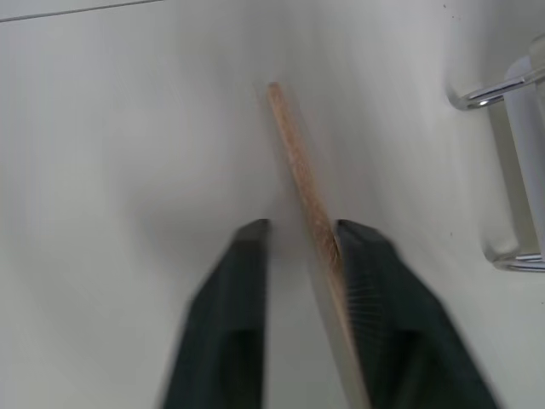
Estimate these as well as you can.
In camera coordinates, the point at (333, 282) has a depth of 10.3 centimeters.
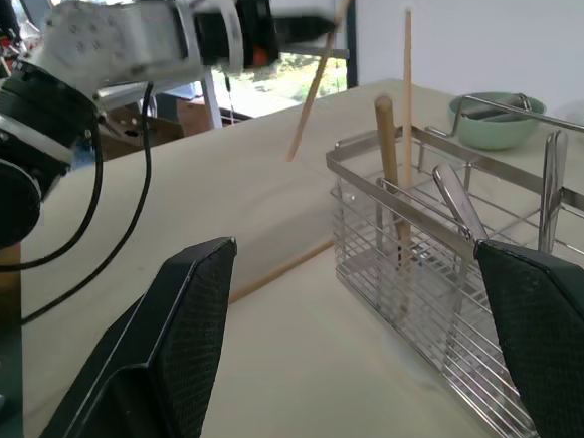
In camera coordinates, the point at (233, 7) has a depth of 29.8 centimeters.
